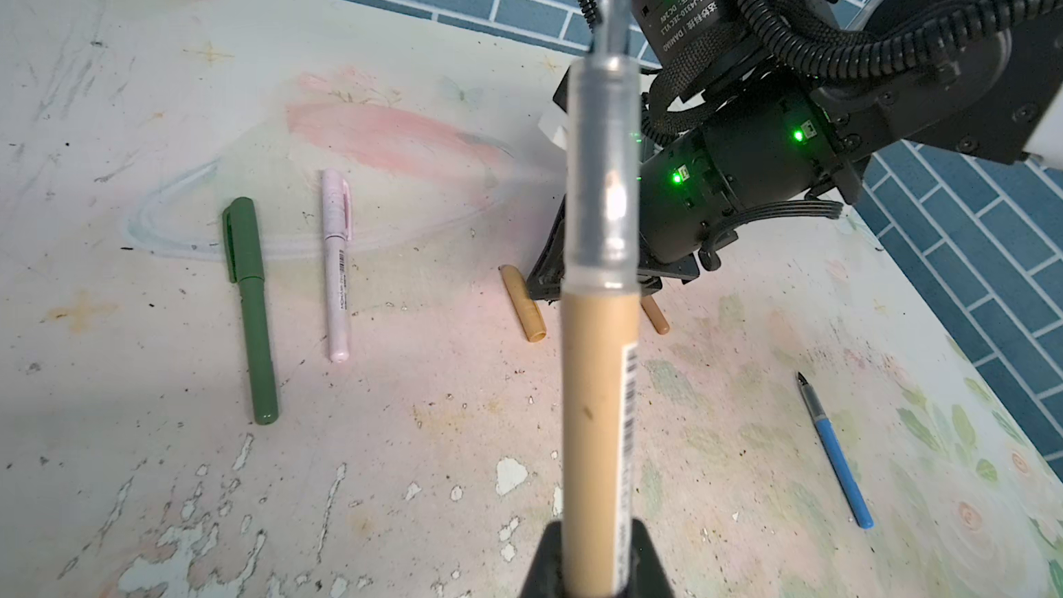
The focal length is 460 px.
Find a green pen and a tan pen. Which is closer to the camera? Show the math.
Green pen: at (240, 215), depth ~ 28.6 cm
Tan pen: at (611, 247), depth ~ 6.1 cm
Comparison: 6.1 < 28.6
Closer: tan pen
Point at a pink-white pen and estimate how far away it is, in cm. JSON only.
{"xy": [336, 201], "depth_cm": 31.7}
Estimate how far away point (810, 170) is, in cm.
20.0
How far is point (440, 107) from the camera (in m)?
0.432
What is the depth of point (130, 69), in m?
0.322
